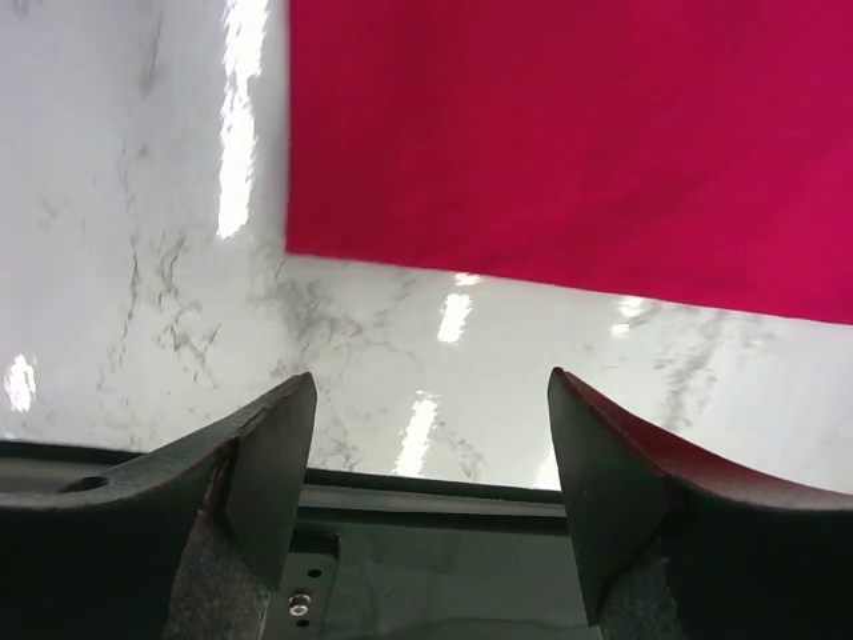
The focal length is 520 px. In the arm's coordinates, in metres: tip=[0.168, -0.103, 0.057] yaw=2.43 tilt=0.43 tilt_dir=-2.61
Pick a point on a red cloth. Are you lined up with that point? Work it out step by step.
Red cloth: at (656, 147)
Going straight down, the gripper lands at: (409, 314)
Error right in the image ≈ 0.082 m
Error up in the image ≈ 0.058 m
Image right, in the arm's axes = (cos(yaw), sin(yaw)) = (cos(2.43), sin(2.43)) = (-0.757, 0.653)
Image up, in the arm's axes = (-sin(yaw), cos(yaw)) = (-0.653, -0.757)
Move = error right · image right + error up · image up = 0.082 · (-0.757, 0.653) + 0.058 · (-0.653, -0.757) = (-0.100, 0.010) m
Goal = tip + move = (0.168, -0.103) + (-0.100, 0.010) = (0.068, -0.093) m
Length of the move = √((-0.100)² + 0.010²) = 0.100 m
Lined up (within 0.02 m)? 0.100 ≥ 0.02, so no
